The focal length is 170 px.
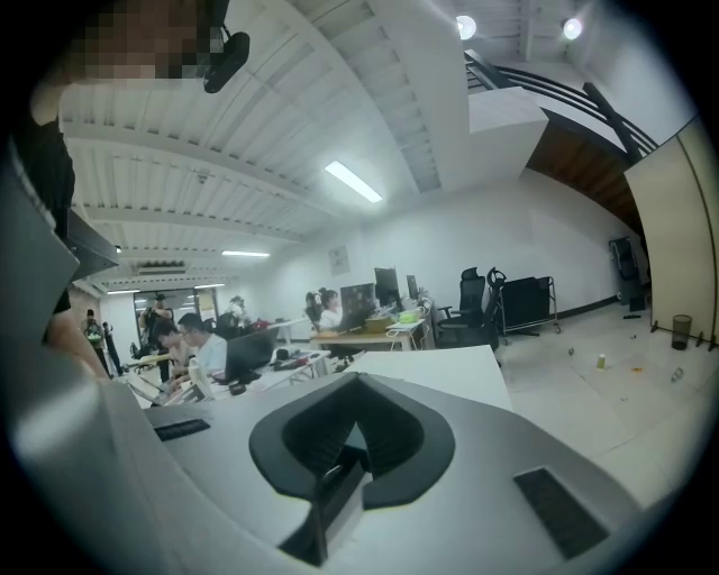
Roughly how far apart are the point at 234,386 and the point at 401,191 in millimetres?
4646

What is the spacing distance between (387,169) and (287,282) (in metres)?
4.611

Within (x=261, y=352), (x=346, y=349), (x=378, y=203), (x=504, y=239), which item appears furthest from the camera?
(x=378, y=203)

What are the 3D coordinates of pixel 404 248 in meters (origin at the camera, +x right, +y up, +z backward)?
(1.147, 0.910, -3.974)

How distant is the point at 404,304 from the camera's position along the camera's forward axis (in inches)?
89.02

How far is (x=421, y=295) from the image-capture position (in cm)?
346.5

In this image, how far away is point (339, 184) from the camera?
10.788 feet

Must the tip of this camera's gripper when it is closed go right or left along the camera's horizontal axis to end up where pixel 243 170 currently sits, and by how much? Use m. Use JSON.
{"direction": "left", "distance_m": 1.750}

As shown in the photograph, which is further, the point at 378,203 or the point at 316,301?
the point at 378,203

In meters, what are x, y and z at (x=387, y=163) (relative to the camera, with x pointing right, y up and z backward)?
(0.565, 2.359, -2.819)

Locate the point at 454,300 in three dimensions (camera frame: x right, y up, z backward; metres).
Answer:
(2.168, -0.317, -3.497)

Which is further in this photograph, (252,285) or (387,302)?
(252,285)

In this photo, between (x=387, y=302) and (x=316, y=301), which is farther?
(x=316, y=301)

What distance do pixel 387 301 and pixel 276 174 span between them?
2.887 metres

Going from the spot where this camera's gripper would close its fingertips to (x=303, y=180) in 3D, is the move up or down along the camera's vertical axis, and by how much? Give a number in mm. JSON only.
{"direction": "up", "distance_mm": 2116}

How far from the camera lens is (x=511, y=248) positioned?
2.871 metres

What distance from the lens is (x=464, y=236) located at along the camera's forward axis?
132.03 inches

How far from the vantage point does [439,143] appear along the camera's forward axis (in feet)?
6.683

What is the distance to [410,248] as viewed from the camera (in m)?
3.911

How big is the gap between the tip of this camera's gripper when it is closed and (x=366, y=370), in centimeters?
82.4

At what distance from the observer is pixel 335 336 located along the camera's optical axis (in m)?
1.904

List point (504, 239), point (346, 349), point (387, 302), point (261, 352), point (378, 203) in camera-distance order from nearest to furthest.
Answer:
point (261, 352) < point (387, 302) < point (346, 349) < point (504, 239) < point (378, 203)

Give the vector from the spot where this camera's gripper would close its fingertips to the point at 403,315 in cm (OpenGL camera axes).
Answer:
(48.7, -24.5, -160.6)

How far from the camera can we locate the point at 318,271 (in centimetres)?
502.8

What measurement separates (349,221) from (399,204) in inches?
55.42

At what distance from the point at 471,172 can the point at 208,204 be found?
5403 millimetres

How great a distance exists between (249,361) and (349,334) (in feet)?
3.588
